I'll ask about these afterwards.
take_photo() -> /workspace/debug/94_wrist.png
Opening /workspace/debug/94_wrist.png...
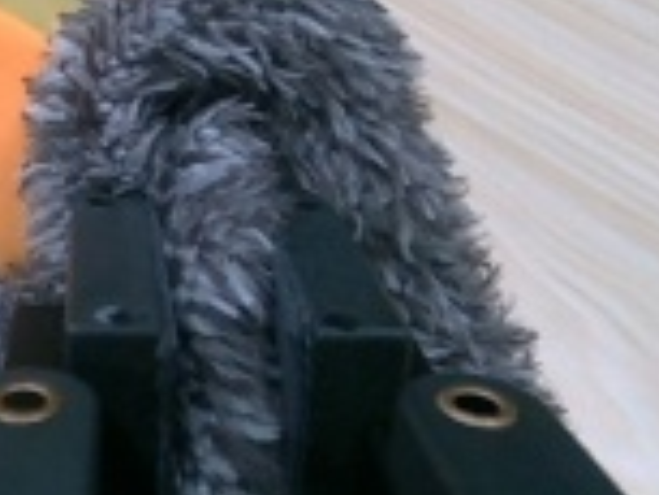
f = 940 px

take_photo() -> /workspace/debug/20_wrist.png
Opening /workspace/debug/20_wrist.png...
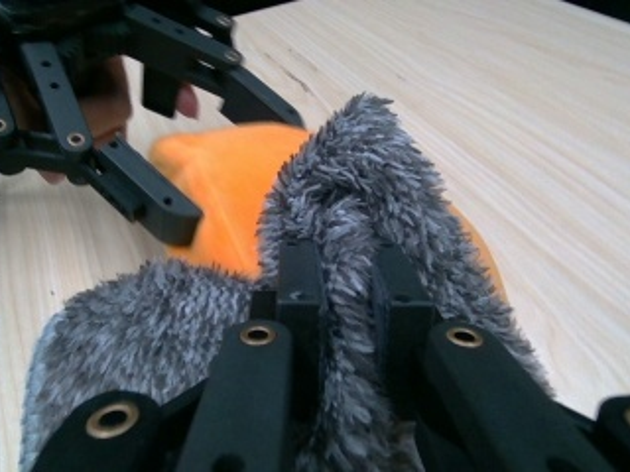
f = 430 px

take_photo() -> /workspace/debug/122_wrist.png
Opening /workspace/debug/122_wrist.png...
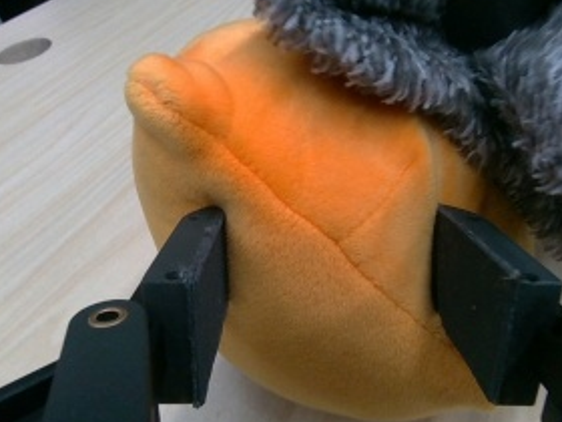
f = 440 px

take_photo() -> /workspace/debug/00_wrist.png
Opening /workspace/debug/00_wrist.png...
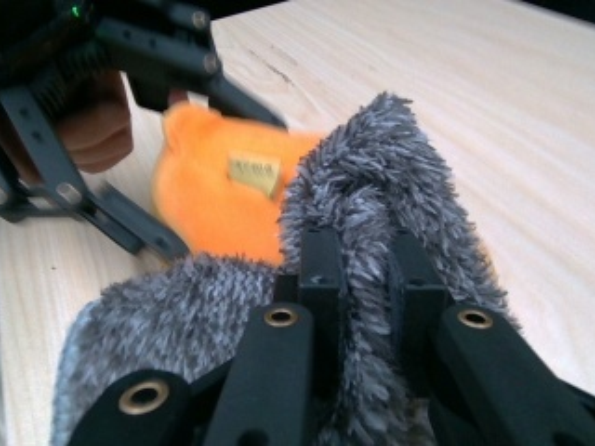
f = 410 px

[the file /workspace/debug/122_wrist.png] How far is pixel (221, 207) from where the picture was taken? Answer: 0.089 m
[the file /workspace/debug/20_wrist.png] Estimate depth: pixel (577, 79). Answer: 0.376 m
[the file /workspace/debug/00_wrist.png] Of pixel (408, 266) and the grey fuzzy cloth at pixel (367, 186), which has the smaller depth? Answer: pixel (408, 266)
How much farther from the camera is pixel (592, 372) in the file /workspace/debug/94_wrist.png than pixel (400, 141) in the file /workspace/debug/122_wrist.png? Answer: 0.130 m
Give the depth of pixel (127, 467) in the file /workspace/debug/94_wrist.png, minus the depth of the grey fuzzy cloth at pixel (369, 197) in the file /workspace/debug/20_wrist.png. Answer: -0.028 m
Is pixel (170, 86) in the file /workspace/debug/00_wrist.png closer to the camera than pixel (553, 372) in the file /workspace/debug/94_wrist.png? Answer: yep
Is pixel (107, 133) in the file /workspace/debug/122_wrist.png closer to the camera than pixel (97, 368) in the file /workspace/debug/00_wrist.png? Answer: nope
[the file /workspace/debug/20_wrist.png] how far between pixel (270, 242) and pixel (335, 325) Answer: 0.025 m
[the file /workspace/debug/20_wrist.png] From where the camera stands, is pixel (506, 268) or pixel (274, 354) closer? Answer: pixel (274, 354)
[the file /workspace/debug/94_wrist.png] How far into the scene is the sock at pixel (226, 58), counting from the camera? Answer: 0.106 m
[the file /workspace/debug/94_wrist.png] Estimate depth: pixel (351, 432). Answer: 0.079 m
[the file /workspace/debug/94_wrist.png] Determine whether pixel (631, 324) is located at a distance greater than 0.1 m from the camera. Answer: yep
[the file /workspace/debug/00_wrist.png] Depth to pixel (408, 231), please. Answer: 0.095 m
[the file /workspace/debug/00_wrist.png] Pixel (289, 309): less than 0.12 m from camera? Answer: yep
